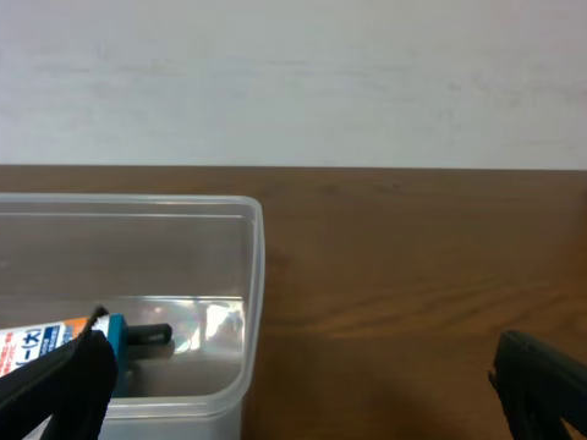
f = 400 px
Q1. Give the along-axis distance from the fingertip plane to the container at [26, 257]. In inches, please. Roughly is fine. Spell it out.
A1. Eight inches

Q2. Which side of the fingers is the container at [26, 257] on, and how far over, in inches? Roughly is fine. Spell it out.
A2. Nine inches left

